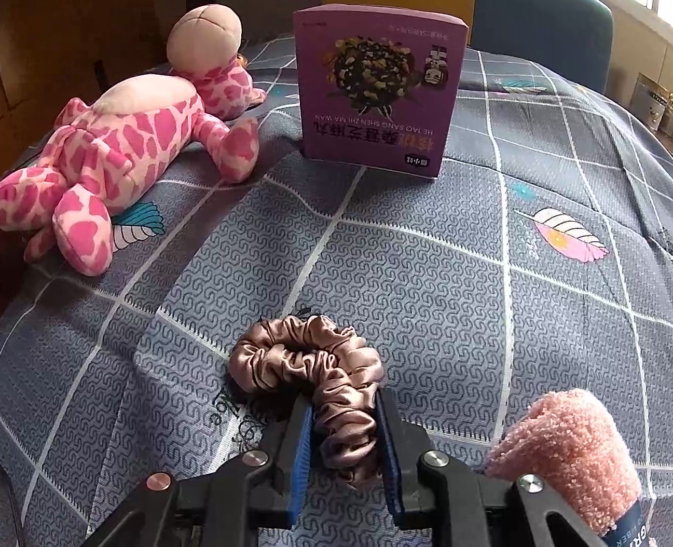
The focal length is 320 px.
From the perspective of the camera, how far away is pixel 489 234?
0.183 meters

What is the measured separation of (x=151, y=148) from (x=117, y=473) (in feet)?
0.647

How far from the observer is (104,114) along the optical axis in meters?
0.152

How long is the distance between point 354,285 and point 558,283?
0.413 feet

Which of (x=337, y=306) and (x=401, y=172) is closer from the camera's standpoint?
(x=337, y=306)

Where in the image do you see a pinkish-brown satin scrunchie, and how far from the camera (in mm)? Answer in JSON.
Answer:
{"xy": [310, 360], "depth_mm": 111}

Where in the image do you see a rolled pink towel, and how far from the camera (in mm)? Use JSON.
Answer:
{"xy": [580, 469], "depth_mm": 61}

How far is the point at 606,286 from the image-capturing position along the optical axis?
15.8cm

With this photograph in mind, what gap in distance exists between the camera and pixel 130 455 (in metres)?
0.093

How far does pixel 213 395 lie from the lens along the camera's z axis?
0.364ft

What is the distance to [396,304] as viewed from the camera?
149 millimetres

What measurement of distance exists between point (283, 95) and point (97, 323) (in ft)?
1.177

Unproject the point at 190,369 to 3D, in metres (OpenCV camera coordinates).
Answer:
(-0.060, 0.037, 0.116)

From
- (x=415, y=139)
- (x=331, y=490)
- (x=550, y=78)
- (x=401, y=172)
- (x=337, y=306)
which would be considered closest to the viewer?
(x=331, y=490)

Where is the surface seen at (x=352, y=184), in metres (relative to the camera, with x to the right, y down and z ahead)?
(0.011, -0.061, 0.212)

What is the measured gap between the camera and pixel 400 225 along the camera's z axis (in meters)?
0.185

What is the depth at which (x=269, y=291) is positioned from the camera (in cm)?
15.0

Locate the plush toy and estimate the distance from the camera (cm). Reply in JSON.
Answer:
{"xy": [128, 142], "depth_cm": 16.5}

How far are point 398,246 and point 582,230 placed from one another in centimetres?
15.8

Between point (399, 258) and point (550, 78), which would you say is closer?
point (399, 258)

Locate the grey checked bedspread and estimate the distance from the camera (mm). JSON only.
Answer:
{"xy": [455, 272], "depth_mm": 163}

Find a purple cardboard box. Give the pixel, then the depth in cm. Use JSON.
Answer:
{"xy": [378, 91], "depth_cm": 17.7}
